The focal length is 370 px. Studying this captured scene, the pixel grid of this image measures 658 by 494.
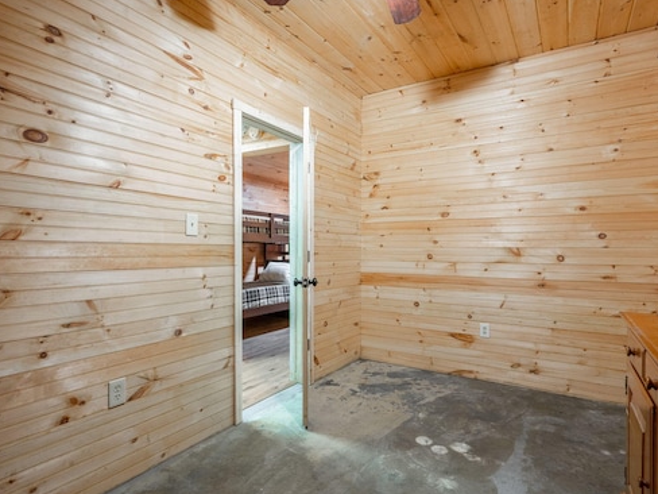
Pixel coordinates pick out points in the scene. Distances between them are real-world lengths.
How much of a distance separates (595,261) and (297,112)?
2.52m

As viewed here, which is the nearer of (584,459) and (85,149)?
(85,149)

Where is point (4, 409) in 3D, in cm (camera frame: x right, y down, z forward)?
(-123, 62, 139)

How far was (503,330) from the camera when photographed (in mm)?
3058

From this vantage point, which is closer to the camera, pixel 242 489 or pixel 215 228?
pixel 242 489

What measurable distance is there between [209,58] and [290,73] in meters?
0.80

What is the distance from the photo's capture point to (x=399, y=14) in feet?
6.21

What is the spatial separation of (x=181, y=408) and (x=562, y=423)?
93.6 inches

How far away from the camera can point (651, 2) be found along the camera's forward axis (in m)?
2.30

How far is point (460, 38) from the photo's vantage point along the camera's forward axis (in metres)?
2.73

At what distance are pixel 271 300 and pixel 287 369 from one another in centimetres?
166

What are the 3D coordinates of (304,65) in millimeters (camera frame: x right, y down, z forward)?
(-201, -1467, 2974)

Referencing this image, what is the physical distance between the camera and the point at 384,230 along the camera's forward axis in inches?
143

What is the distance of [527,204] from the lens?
297 cm

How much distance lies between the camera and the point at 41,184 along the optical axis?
149 centimetres

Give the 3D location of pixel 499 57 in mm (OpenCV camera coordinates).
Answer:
(1392, -1548, 3004)

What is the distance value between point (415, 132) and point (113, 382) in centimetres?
305

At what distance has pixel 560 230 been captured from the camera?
9.36ft

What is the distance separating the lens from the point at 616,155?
267 centimetres

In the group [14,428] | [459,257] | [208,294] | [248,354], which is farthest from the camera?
[248,354]

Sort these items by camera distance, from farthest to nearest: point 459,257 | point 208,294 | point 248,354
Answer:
1. point 248,354
2. point 459,257
3. point 208,294

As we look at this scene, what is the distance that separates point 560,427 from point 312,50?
10.4 feet
